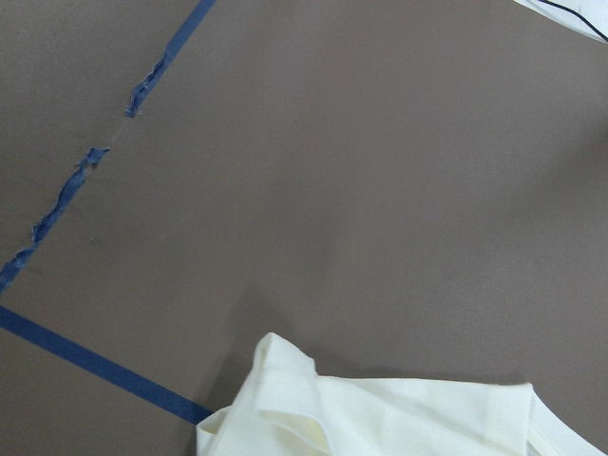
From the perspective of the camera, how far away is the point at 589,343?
293 millimetres

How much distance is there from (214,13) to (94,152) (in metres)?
0.14

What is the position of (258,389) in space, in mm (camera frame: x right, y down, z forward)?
(-26, 91, 250)

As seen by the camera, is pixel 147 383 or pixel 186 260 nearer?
pixel 147 383

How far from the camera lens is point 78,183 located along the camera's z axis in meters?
0.28

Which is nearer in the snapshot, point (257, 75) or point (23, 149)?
point (23, 149)

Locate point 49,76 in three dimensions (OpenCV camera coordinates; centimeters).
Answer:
(-17.1, -10.3, 29.6)

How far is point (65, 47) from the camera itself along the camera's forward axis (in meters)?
0.30

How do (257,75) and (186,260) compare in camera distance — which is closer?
(186,260)

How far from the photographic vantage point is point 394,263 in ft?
0.95

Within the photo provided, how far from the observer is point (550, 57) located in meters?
0.36

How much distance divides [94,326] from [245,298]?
0.09m

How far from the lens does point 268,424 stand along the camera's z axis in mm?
244

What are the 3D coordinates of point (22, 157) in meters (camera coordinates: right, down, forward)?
(-0.177, -0.046, 0.277)

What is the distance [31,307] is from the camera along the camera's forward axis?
25.1 cm

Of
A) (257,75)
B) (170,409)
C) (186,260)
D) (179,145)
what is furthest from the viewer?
(257,75)

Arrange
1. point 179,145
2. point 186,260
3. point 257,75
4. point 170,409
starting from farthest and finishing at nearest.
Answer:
point 257,75
point 179,145
point 186,260
point 170,409

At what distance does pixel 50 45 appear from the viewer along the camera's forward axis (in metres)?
0.30

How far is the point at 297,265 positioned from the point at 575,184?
220mm

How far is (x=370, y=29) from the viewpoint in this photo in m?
0.35

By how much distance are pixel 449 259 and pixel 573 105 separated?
17.7 cm

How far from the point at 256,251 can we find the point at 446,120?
175mm

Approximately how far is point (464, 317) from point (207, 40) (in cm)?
26.5
